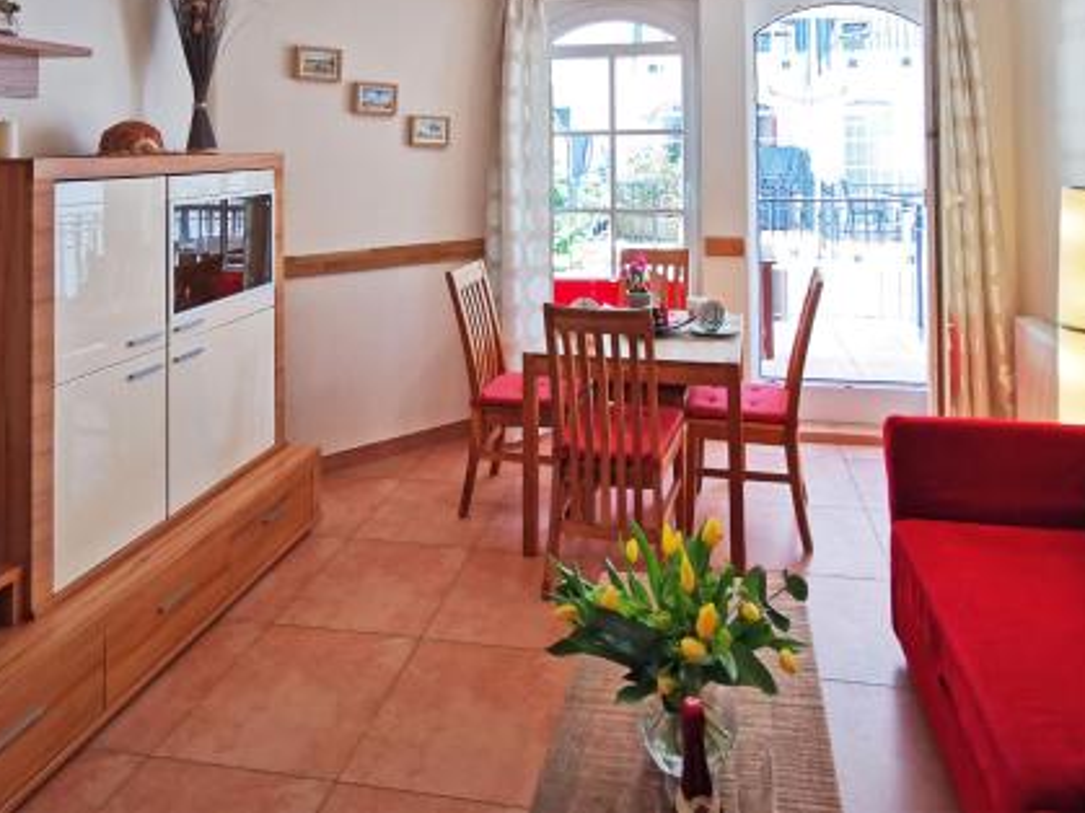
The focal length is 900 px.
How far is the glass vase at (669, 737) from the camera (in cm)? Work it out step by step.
Edge pixels: (638, 728), (738, 728)
True size ≈ 15.5 cm
Size in the image = 738 − 638 = 100 px
Distance = focal length × true size ÷ size in the image = 900 × 15.5 ÷ 100 = 139.5 cm
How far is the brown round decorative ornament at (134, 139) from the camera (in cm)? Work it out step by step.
Edge pixels: (99, 140), (163, 138)
True size ≈ 19.7 cm
Size in the image = √((163 − 99)² + (140 − 138)²) = 64 px
Distance = focal length × true size ÷ size in the image = 900 × 19.7 ÷ 64 = 277.0 cm
